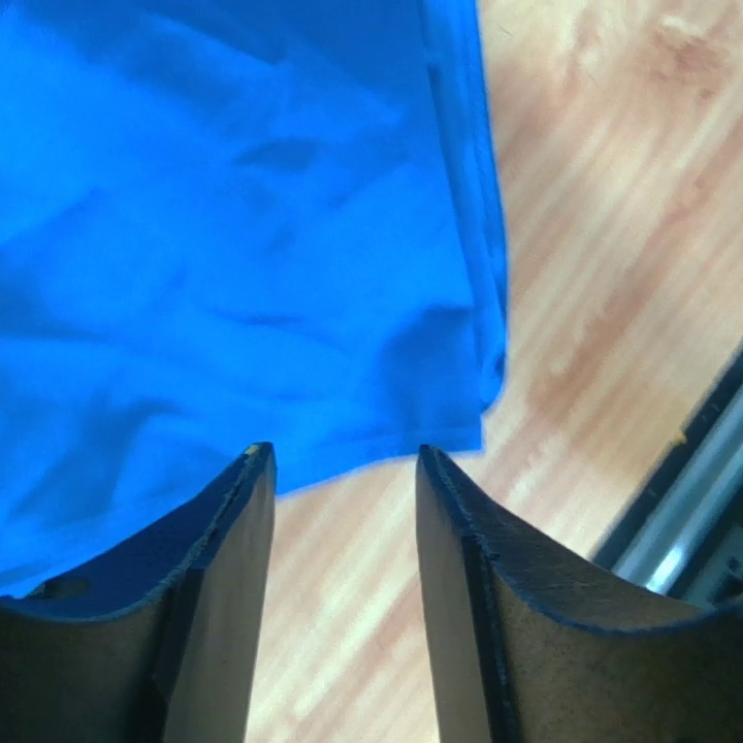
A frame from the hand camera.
Gripper aimed at the cloth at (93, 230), within 3 cm? Yes or no?
no

Along the approach vector, what's the offset from the TCP to the cloth? Answer in a sentence.
The forward distance from the fingertips along the approach axis to the cloth is 7.7 cm.

